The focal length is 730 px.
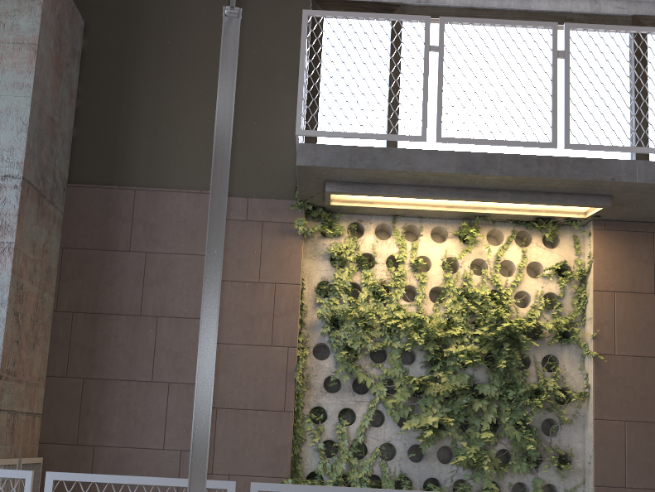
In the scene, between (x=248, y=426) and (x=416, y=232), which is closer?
(x=248, y=426)

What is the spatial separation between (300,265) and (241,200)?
71 centimetres

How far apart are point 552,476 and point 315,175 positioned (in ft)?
9.65

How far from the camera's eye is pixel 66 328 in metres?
5.50

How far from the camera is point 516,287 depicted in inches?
232

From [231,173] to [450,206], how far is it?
5.84ft

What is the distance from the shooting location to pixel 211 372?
2392mm

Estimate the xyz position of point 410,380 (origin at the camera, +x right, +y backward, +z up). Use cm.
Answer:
(63, -546, -102)

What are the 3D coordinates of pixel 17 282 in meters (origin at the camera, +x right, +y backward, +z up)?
(-2.09, -4.90, -0.25)

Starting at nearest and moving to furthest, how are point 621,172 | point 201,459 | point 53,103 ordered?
point 201,459 → point 621,172 → point 53,103

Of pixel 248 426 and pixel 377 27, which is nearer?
pixel 248 426

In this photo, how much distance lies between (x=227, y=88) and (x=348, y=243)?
3377 mm

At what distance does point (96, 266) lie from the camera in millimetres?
5634

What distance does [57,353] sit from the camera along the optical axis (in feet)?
17.9

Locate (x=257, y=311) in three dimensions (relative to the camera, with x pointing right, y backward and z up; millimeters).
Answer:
(-553, -5680, -517)

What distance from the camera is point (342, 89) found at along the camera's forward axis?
6.37 metres

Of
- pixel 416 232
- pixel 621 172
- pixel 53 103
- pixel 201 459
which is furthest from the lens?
pixel 416 232

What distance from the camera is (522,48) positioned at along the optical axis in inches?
256

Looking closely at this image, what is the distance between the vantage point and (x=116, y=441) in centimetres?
527

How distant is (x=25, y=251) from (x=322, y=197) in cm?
219

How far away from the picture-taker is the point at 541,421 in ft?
18.4

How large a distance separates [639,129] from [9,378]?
5.31m

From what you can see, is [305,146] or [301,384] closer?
[305,146]
